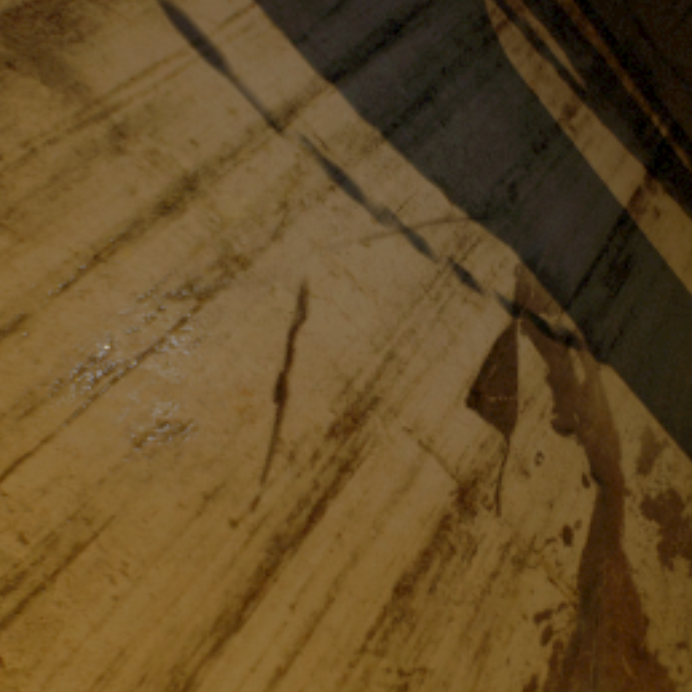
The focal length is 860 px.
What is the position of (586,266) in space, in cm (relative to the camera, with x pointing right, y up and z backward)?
(72, 23, -248)

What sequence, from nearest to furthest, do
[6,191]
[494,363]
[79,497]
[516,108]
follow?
[79,497] → [6,191] → [494,363] → [516,108]

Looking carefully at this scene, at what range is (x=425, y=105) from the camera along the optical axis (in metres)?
2.33

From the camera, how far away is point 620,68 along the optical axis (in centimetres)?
300

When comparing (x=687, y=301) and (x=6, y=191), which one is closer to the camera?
(x=6, y=191)

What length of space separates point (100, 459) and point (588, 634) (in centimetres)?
119

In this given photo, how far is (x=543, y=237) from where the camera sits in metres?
2.41

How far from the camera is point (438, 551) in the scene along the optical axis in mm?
1823

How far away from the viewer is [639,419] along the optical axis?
7.75 feet

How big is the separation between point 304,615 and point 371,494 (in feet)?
0.97

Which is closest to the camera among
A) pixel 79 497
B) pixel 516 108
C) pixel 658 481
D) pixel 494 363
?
pixel 79 497

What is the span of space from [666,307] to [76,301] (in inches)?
71.2

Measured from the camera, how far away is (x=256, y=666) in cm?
153

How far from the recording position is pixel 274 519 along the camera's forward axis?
1.65m

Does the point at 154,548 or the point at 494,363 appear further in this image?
the point at 494,363

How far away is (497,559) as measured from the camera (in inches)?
74.8

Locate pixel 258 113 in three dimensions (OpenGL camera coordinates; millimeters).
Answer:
(-174, 506, -2006)

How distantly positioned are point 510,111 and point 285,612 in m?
1.63

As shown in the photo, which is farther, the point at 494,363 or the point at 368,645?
the point at 494,363

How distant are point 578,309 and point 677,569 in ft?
2.56

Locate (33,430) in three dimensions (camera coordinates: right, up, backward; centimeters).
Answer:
(-49, -15, -149)

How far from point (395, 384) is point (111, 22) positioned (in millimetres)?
933

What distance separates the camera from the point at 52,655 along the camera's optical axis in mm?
1374
